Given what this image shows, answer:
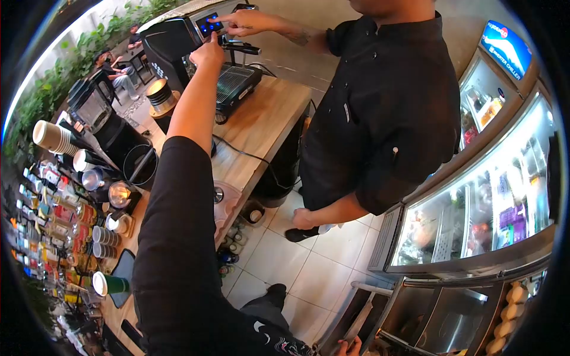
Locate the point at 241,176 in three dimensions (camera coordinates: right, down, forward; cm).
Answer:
(-14.1, -0.3, 64.7)

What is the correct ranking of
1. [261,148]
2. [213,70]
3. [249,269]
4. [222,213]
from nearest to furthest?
[213,70], [222,213], [261,148], [249,269]

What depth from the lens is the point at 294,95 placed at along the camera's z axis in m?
0.836

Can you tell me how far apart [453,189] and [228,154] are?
1209mm

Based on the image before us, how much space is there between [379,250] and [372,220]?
320 mm

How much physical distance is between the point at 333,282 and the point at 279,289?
431mm

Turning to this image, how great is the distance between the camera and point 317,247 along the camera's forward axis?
4.482 ft

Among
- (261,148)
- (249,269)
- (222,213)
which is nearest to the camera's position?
(222,213)

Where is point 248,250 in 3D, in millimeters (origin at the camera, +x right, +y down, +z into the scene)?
(-257, 570, 1336)

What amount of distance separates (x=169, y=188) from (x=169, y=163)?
3.5 cm

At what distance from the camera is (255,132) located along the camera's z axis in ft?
2.422

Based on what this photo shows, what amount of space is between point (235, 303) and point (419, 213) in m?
1.519

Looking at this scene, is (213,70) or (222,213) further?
(222,213)

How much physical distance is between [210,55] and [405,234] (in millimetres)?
1465

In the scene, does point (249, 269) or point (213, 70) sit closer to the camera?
point (213, 70)

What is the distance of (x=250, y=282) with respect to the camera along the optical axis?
4.045 feet

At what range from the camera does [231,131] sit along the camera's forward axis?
0.740 metres

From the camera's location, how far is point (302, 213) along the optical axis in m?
0.670

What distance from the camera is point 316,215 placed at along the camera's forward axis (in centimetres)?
60.4

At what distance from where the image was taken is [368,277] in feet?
4.075

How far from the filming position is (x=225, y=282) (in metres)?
1.204

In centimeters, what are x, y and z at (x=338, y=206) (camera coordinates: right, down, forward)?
(16.6, 8.5, 51.1)
